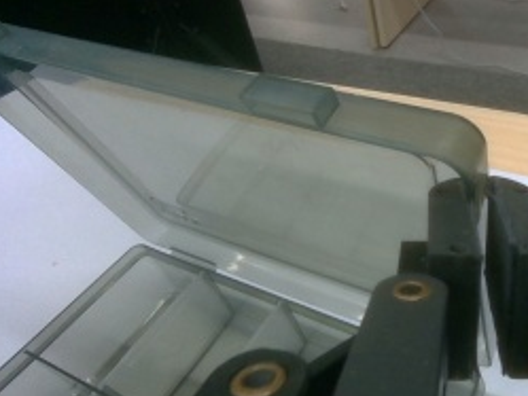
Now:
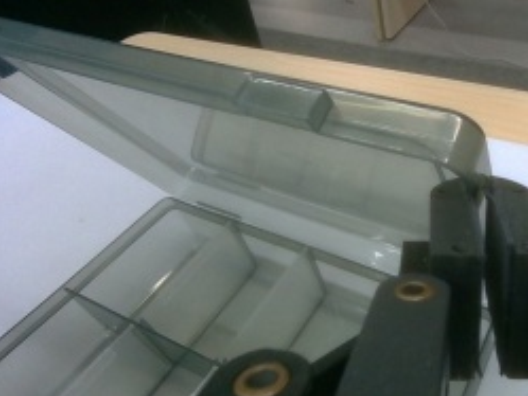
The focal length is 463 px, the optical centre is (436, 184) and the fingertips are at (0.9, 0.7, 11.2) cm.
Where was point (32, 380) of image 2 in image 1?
out of view
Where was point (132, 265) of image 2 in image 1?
[99, 321]
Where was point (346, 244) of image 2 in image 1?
[326, 299]
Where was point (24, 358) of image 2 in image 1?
out of view
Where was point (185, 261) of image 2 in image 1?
[155, 316]
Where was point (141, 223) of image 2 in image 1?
[111, 271]
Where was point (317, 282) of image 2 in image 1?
[295, 331]
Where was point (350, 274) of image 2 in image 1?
[330, 328]
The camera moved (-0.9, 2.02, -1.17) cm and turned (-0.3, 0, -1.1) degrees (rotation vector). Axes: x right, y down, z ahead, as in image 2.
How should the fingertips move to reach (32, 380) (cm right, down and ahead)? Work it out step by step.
In image 1: out of view, so can't triangulate
Depth by eye ≈ 20.5 cm
Right of the camera ≈ -18.0 cm
Down from the camera ≈ 8.8 cm
Offset = (right, down, depth) - fingertips = (-18.0, 8.8, 20.5) - (0.9, 0.7, 11.2) = (-18.9, 8.1, 9.3) cm
Is that point where the fingertips would close? no
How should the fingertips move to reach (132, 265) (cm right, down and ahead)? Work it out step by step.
In image 1: (99, 321)
Lens distortion: small
With the camera's turn undone = (99, 321) rotated by (0.3, 0, 1.1) degrees = (97, 312)
Shift in y = 312 - 265 = 47 px
Pixels from centre = 312 - 184 = 128 px
Depth = (focal length × move down - pixels from centre × move ahead) / shift = (463 × 2.02 - 128 × (-1.17)) / 47 = (935.26 - (-149.76)) / 47 = 1085.02 / 47 = 23.1 cm
Right of the camera ≈ -15.4 cm
Down from the camera ≈ 4.1 cm
Offset = (right, down, depth) - fingertips = (-15.4, 4.1, 23.1) - (0.9, 0.7, 11.2) = (-16.3, 3.4, 11.9) cm
Is that point where the fingertips would close? no
